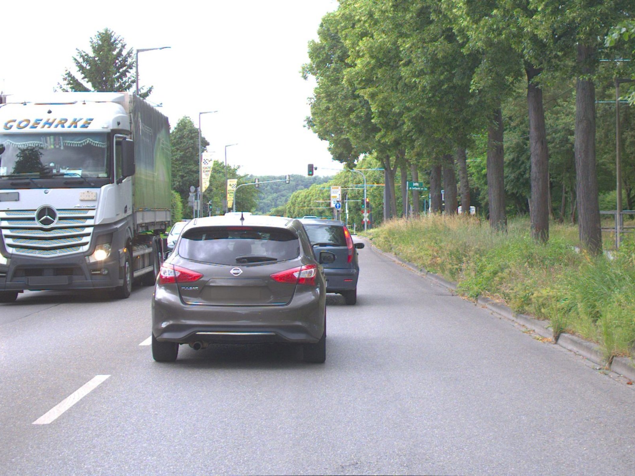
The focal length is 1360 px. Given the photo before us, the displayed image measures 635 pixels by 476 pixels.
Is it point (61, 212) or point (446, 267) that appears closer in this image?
point (61, 212)

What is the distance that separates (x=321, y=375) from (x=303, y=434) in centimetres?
351

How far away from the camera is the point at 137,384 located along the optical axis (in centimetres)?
1216

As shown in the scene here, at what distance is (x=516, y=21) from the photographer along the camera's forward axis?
81.2ft

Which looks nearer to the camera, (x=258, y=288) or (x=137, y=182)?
(x=258, y=288)

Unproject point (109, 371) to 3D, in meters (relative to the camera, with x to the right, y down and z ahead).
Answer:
(-2.02, 1.29, 13.27)

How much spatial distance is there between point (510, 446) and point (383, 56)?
32678 millimetres

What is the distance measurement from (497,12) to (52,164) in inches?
355

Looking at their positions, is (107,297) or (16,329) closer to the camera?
(16,329)

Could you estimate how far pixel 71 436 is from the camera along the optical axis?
9.34 m

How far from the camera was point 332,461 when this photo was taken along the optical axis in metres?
8.53

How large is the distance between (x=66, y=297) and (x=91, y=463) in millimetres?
18191

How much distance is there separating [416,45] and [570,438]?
2641cm

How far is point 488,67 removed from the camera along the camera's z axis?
37.9 meters

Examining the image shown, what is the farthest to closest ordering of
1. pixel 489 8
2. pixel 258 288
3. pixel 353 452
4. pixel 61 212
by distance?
pixel 61 212 > pixel 489 8 > pixel 258 288 > pixel 353 452

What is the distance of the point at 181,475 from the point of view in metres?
8.05

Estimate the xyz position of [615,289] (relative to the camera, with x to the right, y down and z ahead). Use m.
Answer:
(3.45, 0.59, 15.66)

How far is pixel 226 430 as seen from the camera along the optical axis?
9.58 metres

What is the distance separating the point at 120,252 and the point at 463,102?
1803 centimetres

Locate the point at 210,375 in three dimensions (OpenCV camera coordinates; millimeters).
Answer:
(-1013, 1292, 12914)

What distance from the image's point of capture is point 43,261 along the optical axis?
82.0 ft

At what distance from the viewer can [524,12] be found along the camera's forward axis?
76.6 ft

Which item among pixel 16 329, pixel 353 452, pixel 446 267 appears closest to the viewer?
pixel 353 452
